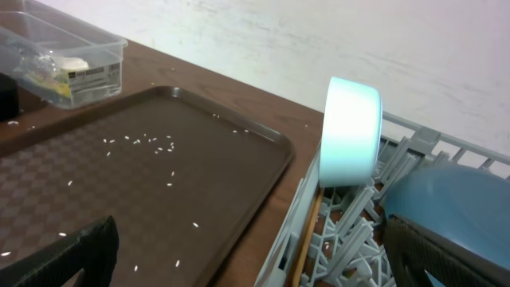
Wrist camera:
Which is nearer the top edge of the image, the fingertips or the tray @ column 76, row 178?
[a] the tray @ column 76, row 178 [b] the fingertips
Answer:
a
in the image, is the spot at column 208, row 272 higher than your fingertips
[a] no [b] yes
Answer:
a
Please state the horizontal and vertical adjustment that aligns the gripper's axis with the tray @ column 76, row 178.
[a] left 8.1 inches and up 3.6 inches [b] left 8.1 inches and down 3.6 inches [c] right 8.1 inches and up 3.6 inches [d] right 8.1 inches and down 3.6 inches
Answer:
b
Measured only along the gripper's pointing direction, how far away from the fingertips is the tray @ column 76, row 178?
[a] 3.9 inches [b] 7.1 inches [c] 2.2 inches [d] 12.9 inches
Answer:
b
